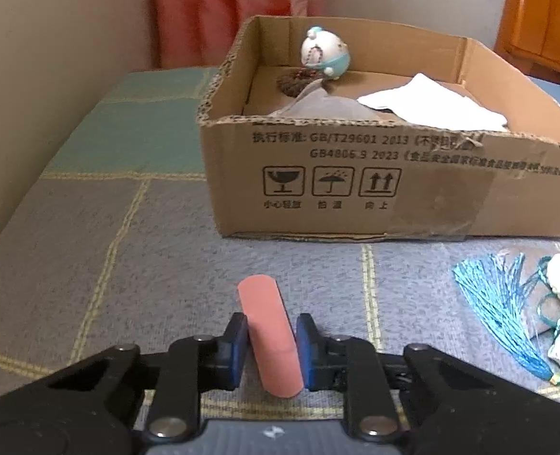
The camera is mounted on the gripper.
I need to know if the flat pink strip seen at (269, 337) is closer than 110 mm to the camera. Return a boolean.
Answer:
False
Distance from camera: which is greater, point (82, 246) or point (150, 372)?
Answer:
Point (82, 246).
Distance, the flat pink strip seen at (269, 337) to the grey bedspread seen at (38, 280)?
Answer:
146 mm.
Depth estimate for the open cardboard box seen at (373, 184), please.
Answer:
175 mm.
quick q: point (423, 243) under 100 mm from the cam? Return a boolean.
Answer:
False
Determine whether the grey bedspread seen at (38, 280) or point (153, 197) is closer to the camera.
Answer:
The grey bedspread seen at (38, 280).
